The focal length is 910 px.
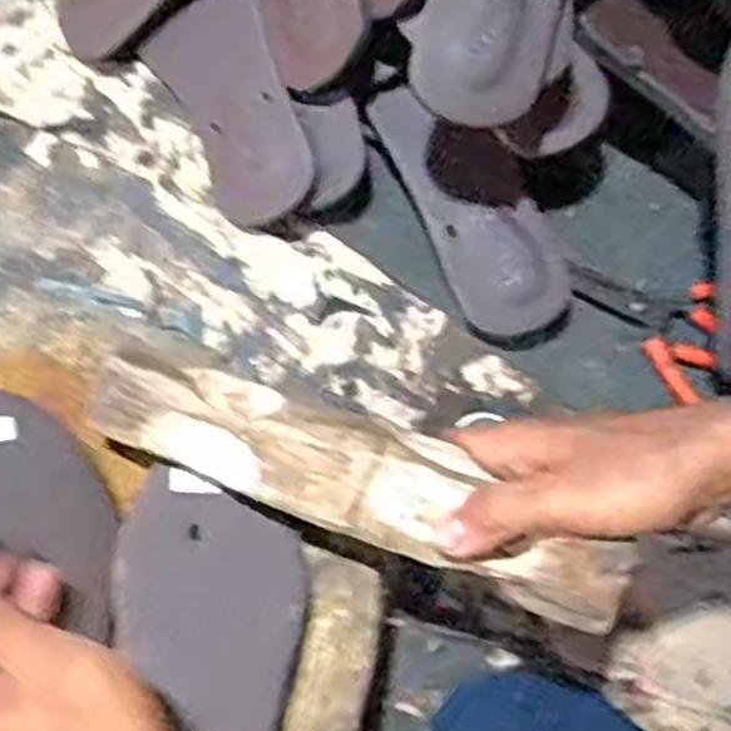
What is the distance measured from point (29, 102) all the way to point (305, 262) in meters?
0.23

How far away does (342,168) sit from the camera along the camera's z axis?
1.940ft

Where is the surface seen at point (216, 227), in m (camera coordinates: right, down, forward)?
(-0.100, -0.092, 0.598)

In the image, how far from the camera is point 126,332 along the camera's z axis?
49.8cm

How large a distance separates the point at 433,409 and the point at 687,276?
0.19 metres

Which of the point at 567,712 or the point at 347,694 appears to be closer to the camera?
the point at 347,694

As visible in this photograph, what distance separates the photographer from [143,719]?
361 mm

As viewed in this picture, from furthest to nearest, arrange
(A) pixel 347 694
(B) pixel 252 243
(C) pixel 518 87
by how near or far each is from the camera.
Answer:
(B) pixel 252 243 > (C) pixel 518 87 > (A) pixel 347 694

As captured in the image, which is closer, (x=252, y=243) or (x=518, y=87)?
(x=518, y=87)

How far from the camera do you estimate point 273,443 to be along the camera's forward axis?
44.2 centimetres

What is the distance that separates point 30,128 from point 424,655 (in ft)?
1.41

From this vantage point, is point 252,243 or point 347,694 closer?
point 347,694

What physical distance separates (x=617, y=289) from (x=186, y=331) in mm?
285

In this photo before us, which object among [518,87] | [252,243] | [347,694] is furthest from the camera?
[252,243]

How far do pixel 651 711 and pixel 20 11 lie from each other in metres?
0.62

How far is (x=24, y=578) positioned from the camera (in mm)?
402

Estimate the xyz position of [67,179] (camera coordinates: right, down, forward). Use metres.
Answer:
(-0.197, -0.123, 0.583)

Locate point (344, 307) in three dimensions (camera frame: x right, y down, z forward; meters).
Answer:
(-0.016, -0.038, 0.601)

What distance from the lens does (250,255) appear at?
598 millimetres

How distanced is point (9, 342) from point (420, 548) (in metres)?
0.25

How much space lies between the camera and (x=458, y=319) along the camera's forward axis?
60.3 cm

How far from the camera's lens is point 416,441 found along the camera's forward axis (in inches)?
18.25

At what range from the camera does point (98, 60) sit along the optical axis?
2.021 feet
